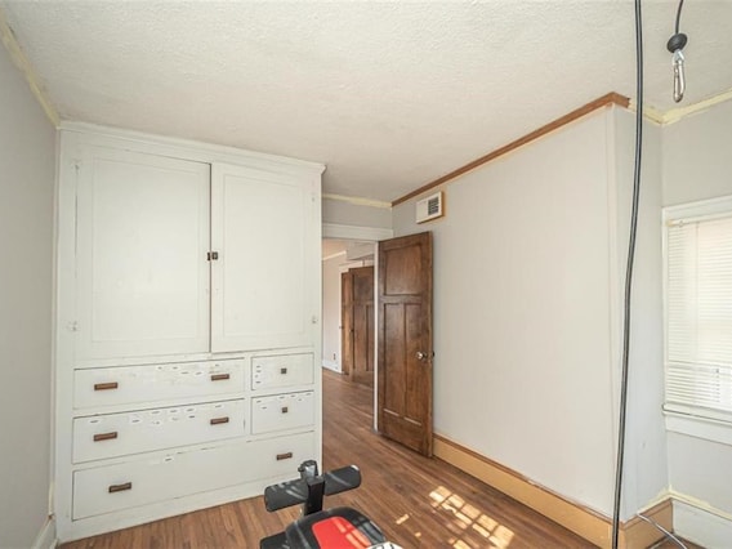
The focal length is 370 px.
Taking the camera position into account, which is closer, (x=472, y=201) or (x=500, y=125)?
(x=500, y=125)

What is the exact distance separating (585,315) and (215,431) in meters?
2.53

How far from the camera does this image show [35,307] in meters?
1.89

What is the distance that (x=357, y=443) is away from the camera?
3.72 m

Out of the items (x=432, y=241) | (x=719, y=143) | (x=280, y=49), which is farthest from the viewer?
(x=432, y=241)

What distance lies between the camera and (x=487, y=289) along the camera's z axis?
2951mm

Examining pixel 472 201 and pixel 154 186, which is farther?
pixel 472 201

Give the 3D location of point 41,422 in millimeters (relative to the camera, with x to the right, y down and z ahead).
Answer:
(-1747, 795, 1972)

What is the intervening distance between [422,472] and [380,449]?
0.60 metres

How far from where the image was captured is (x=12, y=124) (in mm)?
1628

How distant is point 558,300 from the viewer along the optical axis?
239cm

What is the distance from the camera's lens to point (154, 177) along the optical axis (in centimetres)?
250

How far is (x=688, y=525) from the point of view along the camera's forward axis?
2180 millimetres

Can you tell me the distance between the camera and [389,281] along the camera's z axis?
3968 mm

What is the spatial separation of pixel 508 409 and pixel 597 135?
189 cm

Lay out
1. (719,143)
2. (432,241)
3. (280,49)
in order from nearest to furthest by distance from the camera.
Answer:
(280,49)
(719,143)
(432,241)

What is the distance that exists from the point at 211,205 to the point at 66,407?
1.54m

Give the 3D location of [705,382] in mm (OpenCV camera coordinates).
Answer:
(1933, 614, 2156)

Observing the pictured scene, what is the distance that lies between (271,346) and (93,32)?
2.06 m

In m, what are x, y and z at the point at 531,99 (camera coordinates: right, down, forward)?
(0.94, -0.99, 2.13)

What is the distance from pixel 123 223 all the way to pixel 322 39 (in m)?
1.75

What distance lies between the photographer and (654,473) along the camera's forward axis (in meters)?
2.20
